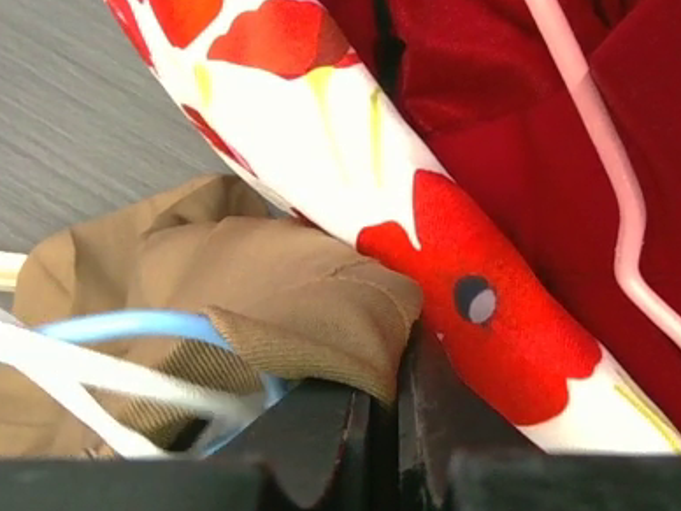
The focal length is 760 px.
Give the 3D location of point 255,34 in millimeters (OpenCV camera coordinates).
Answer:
(-21, -56, 192)

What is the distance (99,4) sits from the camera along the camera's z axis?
602mm

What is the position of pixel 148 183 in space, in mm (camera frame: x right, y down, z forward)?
(-135, -51, 548)

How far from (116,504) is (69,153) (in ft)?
1.83

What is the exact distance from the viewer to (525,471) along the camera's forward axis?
0.112ft

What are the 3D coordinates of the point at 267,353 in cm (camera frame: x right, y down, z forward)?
(-1.0, 1.3, 10.6)

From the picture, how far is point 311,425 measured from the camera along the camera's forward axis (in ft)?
0.29

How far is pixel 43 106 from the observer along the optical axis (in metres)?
0.57

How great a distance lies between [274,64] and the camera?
0.19 metres

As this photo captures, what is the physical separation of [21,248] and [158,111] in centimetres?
13.6

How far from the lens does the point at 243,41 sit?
0.19m

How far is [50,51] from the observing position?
0.58 meters

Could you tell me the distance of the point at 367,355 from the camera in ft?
0.37

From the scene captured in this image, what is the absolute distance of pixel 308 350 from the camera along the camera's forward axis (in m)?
0.10
